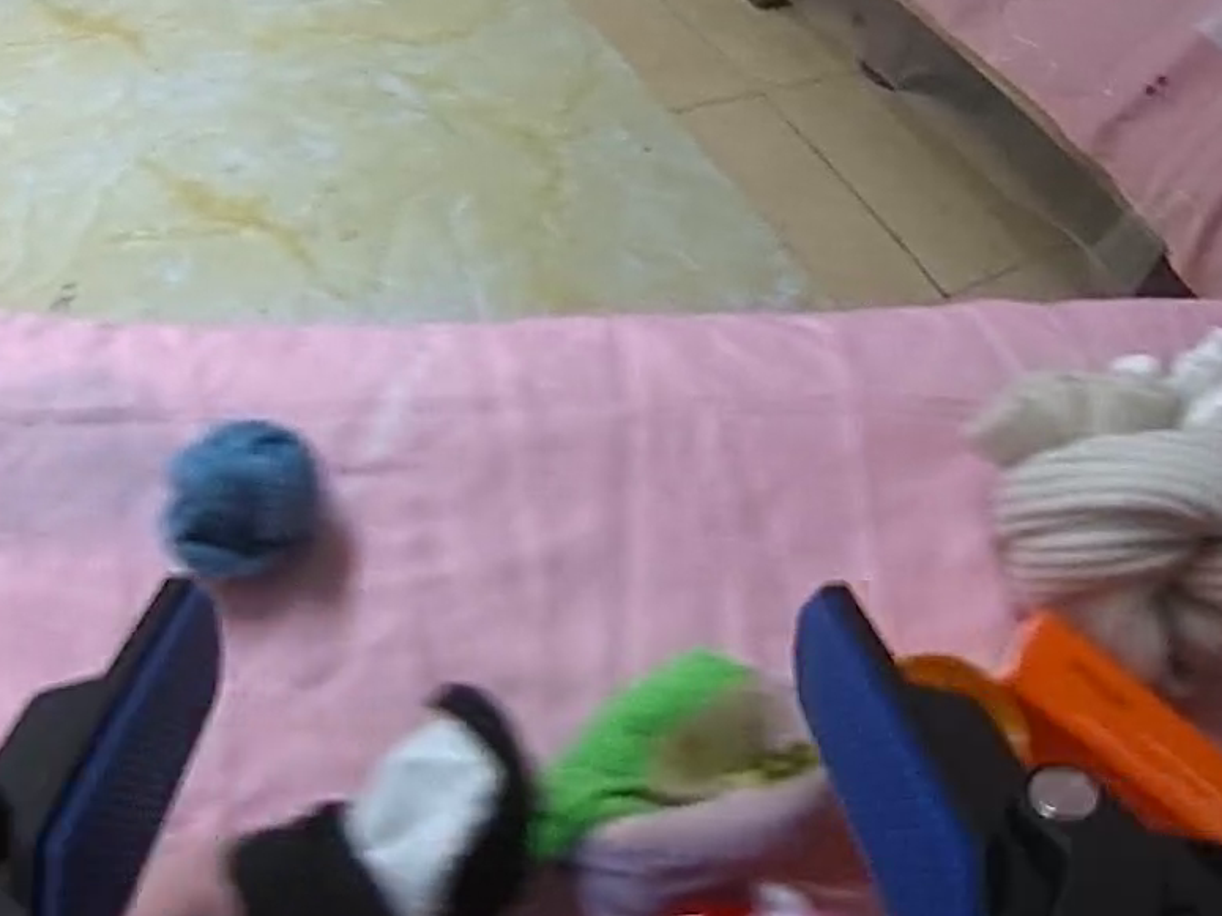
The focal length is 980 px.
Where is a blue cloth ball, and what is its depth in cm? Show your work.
Position in the image: (246, 498)
Endpoints: (222, 421), (258, 578)
Apparent size = sqrt((258 - 222)^2 + (578 - 421)^2) = 161 px
True size: about 3.5 cm
Depth = focal length * true size / apparent size = 980 * 3.5 / 161 = 21.3 cm
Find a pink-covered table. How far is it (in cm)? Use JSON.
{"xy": [648, 443], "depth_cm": 24.0}
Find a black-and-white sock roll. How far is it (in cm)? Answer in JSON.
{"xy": [396, 853], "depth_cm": 14.3}
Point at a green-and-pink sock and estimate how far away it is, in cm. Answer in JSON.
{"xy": [664, 741], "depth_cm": 16.7}
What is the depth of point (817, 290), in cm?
133.4
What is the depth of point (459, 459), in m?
0.232
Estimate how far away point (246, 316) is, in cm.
121.9
